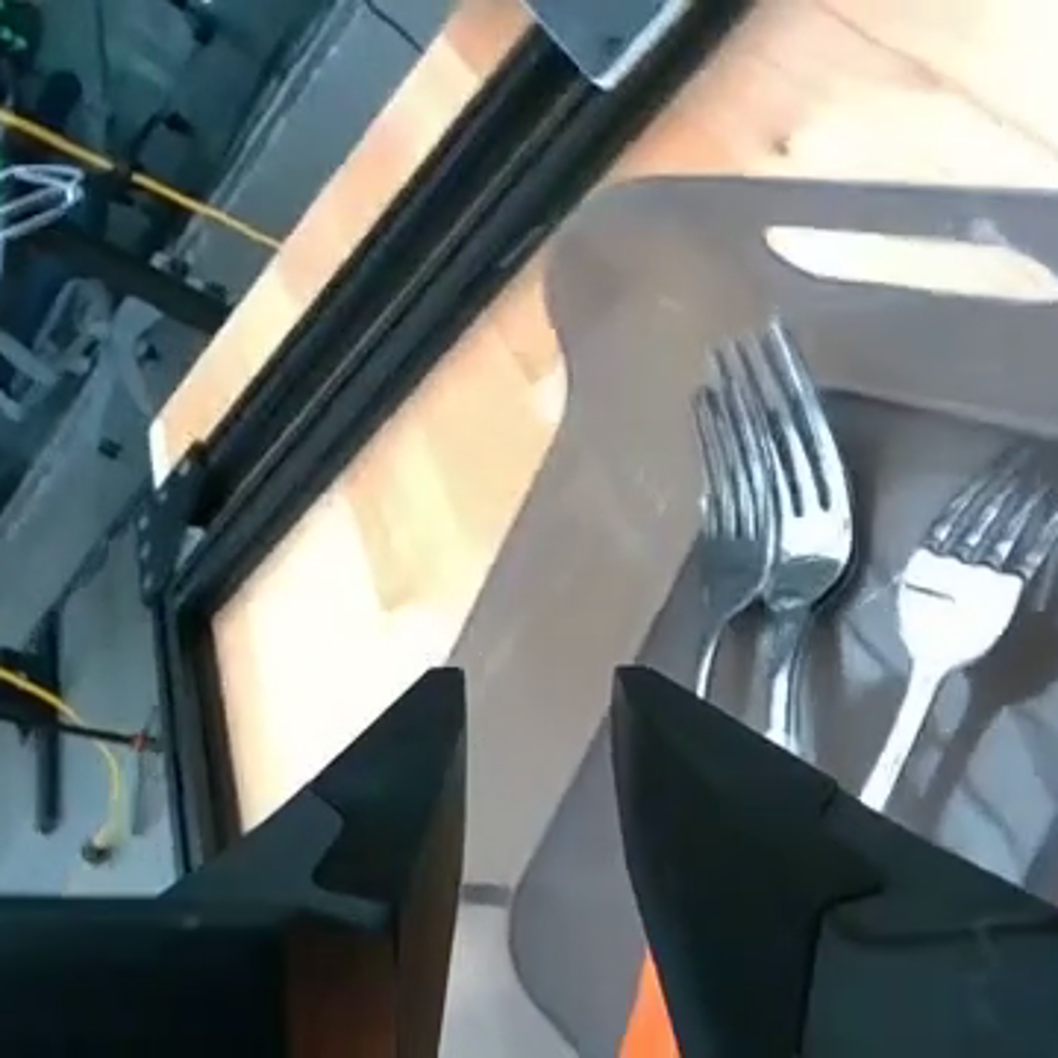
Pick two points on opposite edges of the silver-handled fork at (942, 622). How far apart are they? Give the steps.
True size ≈ 2.1 cm
Endpoints: (899, 593), (987, 653)
Size in pixels = √((987 - 899)² + (653 - 593)²) = 107 px
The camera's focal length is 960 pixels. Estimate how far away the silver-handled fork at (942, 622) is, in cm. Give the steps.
Distance = focal length · true size / size in pixels = 960 · 2.1 / 107 = 18.8 cm
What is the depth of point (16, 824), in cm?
269.2
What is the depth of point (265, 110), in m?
3.00
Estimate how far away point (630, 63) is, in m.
0.31
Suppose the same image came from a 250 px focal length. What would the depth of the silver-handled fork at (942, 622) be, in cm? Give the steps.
Distance = focal length · true size / size in pixels = 250 · 2.1 / 107 = 4.9 cm
